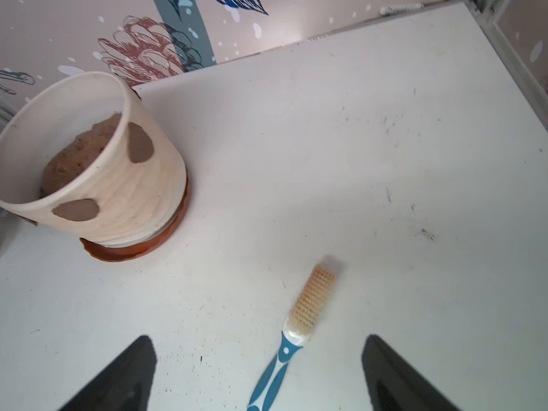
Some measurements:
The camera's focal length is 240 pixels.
the blue-and-white handle offset above or below gripper aim (wrist camera): down by 21.1 cm
the brown saucer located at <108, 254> depth along approach from fingertips: 26.4 cm
gripper advance to level with the brush located at <300, 322>: 13.3 cm
lens-to-cream ceramic pot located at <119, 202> distance: 29.4 cm
